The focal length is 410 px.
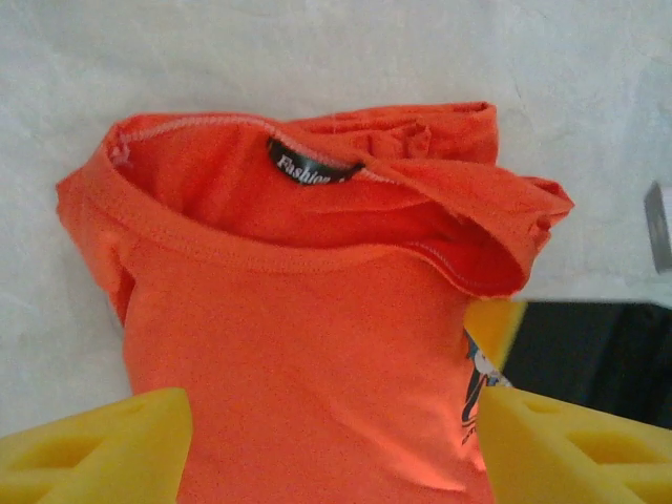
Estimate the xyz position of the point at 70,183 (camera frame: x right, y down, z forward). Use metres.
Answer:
(-0.104, -0.028, 0.165)

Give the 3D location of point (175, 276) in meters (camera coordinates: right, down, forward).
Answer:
(-0.065, 0.010, 0.174)

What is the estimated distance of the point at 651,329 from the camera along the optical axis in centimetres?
16.0

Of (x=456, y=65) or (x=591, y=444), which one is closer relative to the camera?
(x=591, y=444)

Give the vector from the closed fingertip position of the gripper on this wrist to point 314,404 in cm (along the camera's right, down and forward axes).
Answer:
(-0.9, 4.3, 11.9)

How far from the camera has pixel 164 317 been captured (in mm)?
174

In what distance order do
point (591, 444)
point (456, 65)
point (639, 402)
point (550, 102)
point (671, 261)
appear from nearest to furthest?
point (591, 444), point (639, 402), point (456, 65), point (550, 102), point (671, 261)

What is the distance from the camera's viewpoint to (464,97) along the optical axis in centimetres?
25.8

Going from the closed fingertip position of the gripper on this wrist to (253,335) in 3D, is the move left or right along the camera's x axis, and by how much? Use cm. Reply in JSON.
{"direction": "left", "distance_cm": 3.6}

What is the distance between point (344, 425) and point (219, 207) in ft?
0.433

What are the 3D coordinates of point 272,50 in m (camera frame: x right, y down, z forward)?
(-0.028, -0.099, 0.200)

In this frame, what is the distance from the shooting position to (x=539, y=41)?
28.3 cm

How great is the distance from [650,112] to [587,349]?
302 millimetres

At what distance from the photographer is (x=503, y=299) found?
0.195m

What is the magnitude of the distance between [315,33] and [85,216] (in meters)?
0.141

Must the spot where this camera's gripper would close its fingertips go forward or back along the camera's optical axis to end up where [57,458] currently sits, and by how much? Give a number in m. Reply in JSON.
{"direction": "back", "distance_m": 0.022}

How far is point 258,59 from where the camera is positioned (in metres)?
0.197

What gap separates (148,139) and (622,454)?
0.578ft

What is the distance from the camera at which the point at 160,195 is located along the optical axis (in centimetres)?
16.8

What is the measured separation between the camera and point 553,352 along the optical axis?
0.568 feet

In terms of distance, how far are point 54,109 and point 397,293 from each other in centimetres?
17.7

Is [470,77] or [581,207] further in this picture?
[581,207]

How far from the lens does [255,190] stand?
0.187 metres

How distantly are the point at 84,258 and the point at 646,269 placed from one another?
1.467ft

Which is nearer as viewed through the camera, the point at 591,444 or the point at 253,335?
the point at 591,444

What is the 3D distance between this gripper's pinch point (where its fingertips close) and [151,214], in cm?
11.1

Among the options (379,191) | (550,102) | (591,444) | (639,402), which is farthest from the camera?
(550,102)
